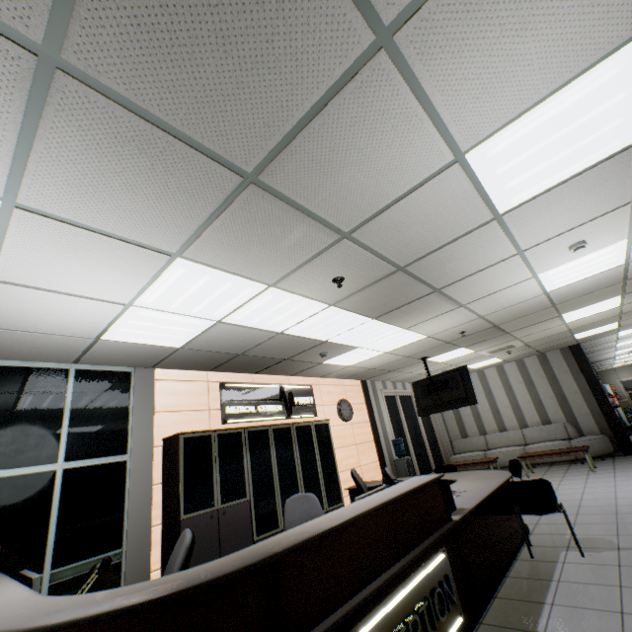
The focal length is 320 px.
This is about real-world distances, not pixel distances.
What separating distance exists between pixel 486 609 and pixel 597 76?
4.32m

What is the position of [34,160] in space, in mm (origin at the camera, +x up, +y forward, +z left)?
(816, 1657, 1479)

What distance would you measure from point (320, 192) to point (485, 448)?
11942 millimetres

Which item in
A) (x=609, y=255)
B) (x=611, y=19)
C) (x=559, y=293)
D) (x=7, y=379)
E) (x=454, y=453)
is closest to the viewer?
(x=611, y=19)

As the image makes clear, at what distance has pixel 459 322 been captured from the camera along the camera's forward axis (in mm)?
5680

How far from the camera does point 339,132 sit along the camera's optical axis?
71.7 inches

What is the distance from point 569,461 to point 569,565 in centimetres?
801

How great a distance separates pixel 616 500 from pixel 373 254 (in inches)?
248

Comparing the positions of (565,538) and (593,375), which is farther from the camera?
(593,375)

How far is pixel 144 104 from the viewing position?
4.93ft

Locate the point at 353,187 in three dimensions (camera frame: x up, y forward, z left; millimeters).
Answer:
(907, 2225, -261)

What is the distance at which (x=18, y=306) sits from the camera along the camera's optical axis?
2838 mm

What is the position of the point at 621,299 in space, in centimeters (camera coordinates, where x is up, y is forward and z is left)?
(32, 625, -604)

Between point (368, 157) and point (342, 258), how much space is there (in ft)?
3.71

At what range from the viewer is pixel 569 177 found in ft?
8.39

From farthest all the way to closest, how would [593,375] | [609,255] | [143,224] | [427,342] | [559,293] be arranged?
[593,375] > [427,342] > [559,293] > [609,255] > [143,224]

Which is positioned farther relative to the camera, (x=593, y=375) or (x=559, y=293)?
(x=593, y=375)

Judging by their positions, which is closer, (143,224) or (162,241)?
(143,224)

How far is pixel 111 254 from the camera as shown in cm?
242

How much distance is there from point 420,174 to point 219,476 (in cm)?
463

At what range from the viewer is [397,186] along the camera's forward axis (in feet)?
7.52

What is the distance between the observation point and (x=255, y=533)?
4672 mm

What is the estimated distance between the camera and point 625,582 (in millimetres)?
3020
